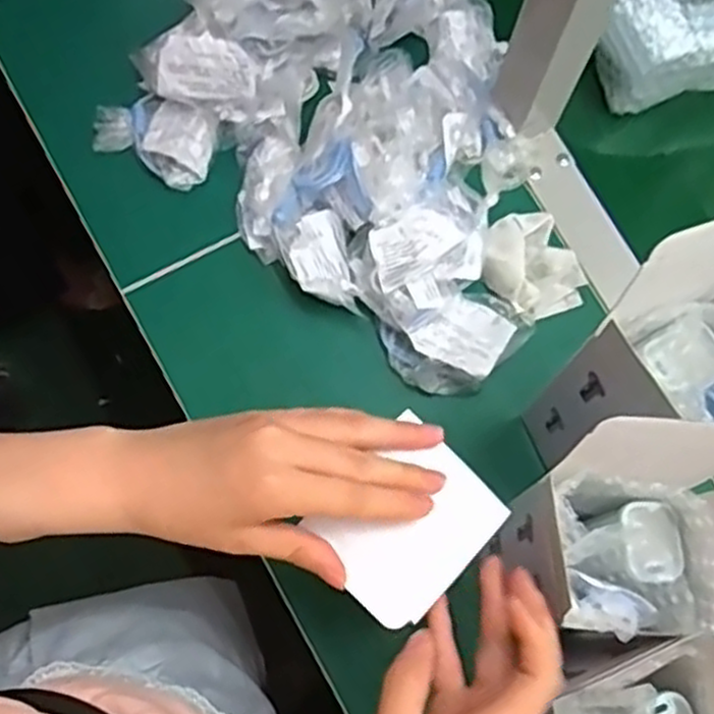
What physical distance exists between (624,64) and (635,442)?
36.6cm

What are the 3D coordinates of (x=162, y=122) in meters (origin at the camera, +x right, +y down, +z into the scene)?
(-0.140, -0.165, 0.599)

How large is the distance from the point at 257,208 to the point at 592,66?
0.27m

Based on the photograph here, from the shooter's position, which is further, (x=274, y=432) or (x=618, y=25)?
(x=618, y=25)

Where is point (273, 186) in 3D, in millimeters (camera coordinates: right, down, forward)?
(-58, -116, 573)

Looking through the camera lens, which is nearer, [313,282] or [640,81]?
[313,282]

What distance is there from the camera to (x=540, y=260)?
59.0 centimetres

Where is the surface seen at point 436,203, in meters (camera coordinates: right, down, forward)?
(0.055, -0.104, 0.572)

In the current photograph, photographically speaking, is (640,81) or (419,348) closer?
(419,348)

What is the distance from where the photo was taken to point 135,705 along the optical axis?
349 millimetres

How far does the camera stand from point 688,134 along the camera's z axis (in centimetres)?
69.0

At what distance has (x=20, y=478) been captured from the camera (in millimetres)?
341

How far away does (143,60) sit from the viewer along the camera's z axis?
596 mm

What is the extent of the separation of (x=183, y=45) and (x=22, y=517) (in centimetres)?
37.5

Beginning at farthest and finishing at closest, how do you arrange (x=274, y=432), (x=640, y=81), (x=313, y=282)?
(x=640, y=81), (x=313, y=282), (x=274, y=432)

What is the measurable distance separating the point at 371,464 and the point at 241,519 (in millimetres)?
63

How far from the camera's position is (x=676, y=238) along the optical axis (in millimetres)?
334

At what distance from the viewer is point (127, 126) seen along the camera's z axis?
605 mm

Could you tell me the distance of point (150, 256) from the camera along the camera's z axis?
1.914 feet

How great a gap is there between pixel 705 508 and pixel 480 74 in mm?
371

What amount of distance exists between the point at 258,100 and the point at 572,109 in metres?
0.25

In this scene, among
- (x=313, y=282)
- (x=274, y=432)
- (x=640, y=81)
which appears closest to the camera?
(x=274, y=432)

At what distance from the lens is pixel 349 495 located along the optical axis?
34.3 centimetres
